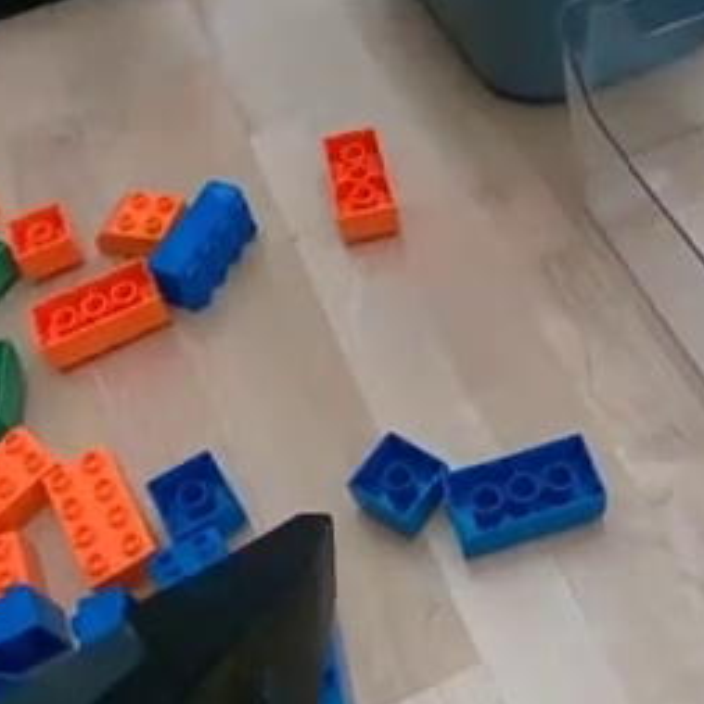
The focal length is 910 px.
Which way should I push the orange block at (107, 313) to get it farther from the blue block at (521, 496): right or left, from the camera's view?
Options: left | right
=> left
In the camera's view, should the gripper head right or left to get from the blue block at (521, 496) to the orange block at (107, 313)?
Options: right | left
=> left
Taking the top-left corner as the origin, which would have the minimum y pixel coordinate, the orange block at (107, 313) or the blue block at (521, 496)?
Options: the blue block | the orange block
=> the orange block
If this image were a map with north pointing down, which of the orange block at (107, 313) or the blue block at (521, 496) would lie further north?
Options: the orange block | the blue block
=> the blue block
